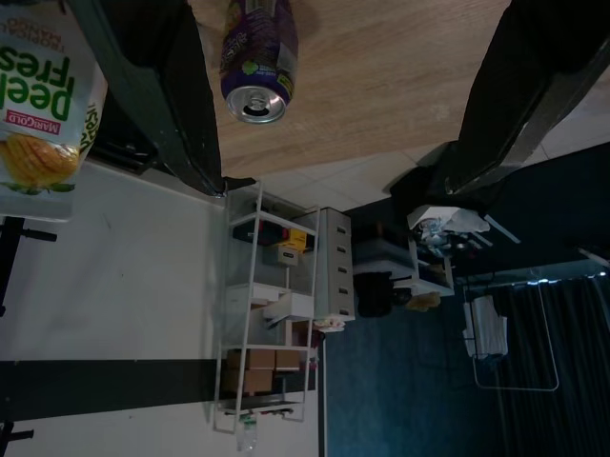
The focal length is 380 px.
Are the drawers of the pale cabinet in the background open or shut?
Shut

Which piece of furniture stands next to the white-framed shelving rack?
A pale drawer cabinet

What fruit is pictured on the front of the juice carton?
A mango

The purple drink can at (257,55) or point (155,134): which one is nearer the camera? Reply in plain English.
Point (155,134) sits closer.

